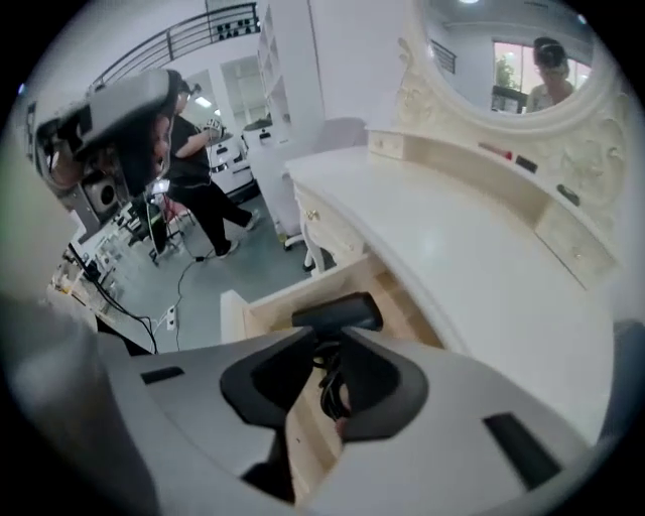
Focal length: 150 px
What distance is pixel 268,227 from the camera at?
around 1561 mm
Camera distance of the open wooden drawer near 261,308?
around 199 mm
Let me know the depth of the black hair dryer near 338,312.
around 198 mm
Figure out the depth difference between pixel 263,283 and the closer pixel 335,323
around 916 mm
